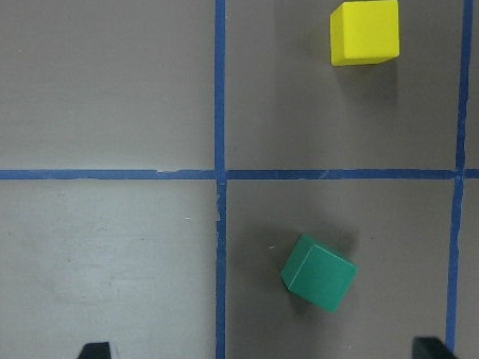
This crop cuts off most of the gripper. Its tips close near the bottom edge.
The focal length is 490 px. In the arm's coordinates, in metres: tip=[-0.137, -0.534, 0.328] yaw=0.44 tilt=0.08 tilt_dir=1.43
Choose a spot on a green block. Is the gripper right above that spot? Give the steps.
Green block: at (317, 273)
Where the gripper would land: (219, 217)
Gap right in the picture ≈ 0.086 m
Gap up in the picture ≈ -0.047 m
Picture right, in the arm's axes = (cos(yaw), sin(yaw)) = (cos(0.44), sin(0.44)) = (0.905, 0.426)
Picture up, in the arm's axes = (-sin(yaw), cos(yaw)) = (-0.426, 0.905)
Move = gap right · picture right + gap up · picture up = 0.086 · (0.905, 0.426) + (-0.047) · (-0.426, 0.905) = (0.098, -0.006) m
Target = tip + move = (-0.137, -0.534) + (0.098, -0.006) = (-0.039, -0.540) m
Length of the move = √(0.098² + (-0.006)²) = 0.098 m
Lined up (within 0.02 m)? 0.098 ≥ 0.02, so no
